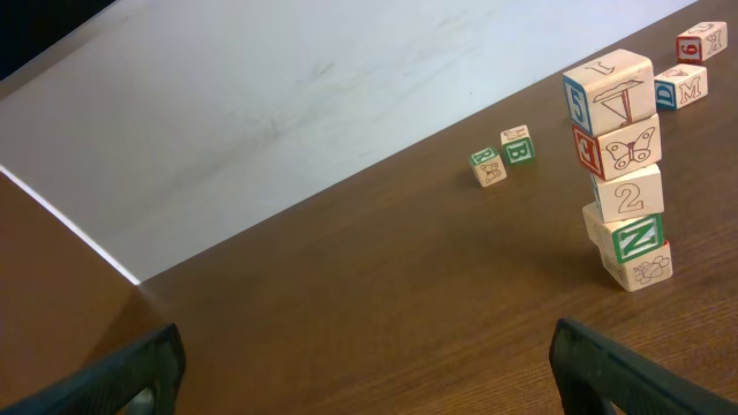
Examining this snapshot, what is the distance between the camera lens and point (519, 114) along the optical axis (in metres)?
0.523

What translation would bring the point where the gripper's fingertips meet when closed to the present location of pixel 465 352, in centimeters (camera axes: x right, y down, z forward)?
(7.2, 7.2, 18.0)

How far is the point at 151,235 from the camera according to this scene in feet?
2.202

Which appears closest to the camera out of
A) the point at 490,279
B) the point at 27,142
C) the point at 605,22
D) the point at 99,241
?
the point at 490,279

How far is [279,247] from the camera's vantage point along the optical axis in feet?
1.832

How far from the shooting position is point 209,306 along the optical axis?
518 mm

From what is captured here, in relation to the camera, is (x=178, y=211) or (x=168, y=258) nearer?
(x=178, y=211)

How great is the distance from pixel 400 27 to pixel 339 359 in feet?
1.451

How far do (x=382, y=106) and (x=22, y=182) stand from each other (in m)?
0.602

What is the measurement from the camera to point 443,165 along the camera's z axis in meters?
0.513

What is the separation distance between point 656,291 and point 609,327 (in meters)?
0.041

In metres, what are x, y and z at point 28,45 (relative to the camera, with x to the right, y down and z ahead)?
(-0.473, -0.226, 0.515)

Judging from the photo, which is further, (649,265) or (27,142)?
(27,142)

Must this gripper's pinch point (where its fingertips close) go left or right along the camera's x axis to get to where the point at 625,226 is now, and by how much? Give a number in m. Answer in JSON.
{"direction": "right", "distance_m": 0.154}

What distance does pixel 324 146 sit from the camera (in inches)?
23.89

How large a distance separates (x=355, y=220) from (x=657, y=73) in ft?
1.338

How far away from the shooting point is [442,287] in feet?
1.104

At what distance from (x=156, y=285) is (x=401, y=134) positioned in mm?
514

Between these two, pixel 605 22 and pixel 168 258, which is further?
pixel 168 258

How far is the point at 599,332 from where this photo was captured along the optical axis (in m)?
0.240

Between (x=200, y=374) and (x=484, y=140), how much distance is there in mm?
453

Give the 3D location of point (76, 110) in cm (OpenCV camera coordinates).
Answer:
(-44.2, -14.9, 55.8)

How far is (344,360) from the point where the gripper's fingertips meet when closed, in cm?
25.0

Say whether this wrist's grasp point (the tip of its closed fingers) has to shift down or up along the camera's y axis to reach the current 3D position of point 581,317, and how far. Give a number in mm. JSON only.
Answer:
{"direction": "down", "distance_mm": 40}

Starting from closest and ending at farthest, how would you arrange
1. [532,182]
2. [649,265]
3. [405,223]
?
[649,265] < [532,182] < [405,223]

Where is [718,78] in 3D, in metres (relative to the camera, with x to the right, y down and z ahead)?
(0.358, -0.133, 0.380)

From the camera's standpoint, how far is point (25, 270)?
561mm
